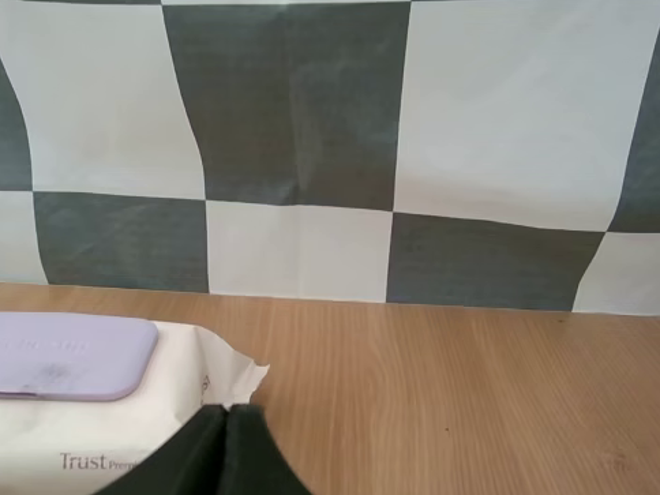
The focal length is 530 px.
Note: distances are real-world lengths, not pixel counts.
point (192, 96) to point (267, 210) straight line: 10.8 cm.
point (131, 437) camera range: 21.4 cm.
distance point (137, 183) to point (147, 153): 3.2 cm.
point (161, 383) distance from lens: 24.3 cm.
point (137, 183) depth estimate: 44.1 cm.
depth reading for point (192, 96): 38.2 cm.
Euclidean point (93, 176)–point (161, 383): 26.5 cm.
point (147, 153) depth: 42.5 cm.
